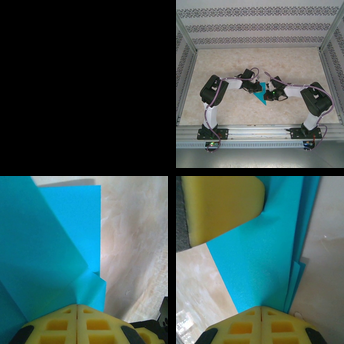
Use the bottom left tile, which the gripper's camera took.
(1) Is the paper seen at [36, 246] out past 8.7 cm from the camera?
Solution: no
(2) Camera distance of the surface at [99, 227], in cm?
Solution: 8.7
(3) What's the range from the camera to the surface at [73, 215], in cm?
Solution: 7.0
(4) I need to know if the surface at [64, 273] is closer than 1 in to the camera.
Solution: no
